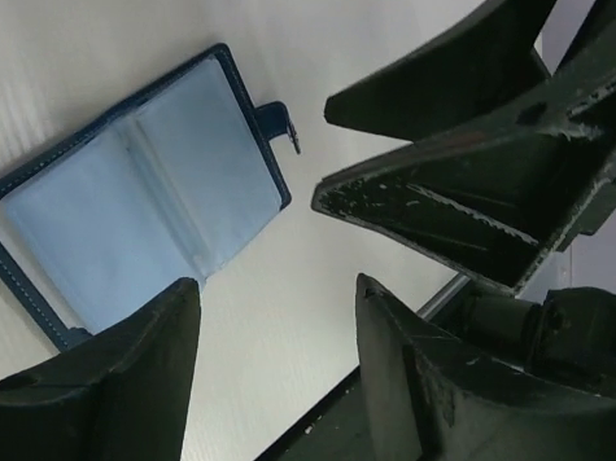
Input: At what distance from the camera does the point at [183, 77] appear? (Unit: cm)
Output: 24.4 centimetres
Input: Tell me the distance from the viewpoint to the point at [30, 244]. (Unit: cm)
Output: 19.6 centimetres
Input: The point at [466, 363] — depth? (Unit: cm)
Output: 8.7 centimetres
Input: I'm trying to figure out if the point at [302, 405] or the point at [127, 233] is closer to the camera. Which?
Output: the point at [127, 233]
